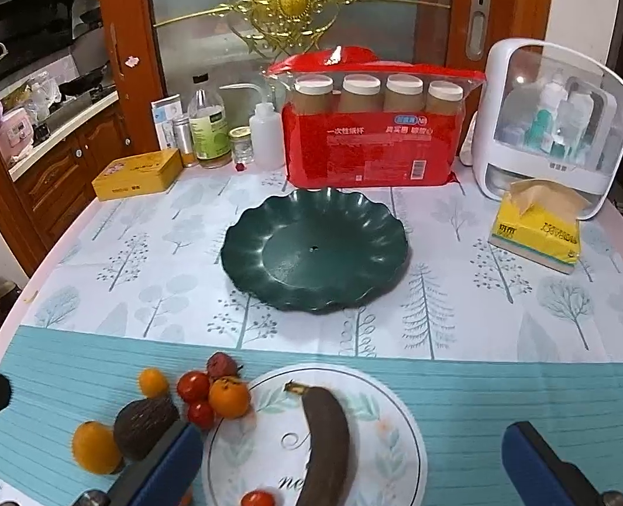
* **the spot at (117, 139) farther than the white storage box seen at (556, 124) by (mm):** 1185
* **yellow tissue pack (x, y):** (539, 233)
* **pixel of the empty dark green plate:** (315, 247)
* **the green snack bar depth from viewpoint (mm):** Not in view.
